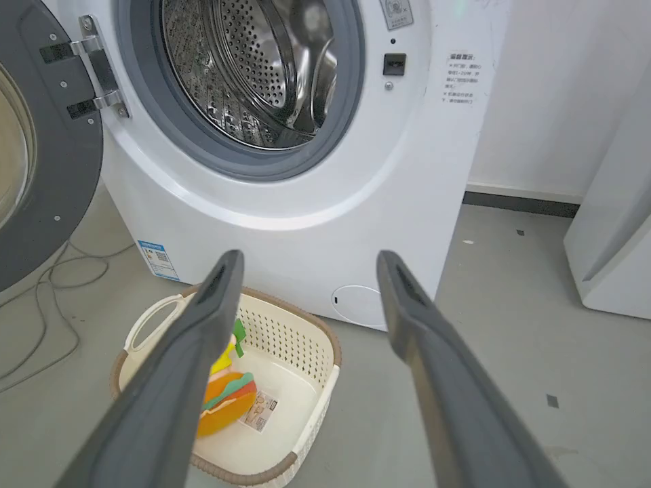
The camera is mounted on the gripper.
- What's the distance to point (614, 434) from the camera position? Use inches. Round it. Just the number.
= 20
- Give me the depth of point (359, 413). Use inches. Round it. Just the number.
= 22
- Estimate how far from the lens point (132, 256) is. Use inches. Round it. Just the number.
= 34
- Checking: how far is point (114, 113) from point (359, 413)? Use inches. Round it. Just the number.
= 24
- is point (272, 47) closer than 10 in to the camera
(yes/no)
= No
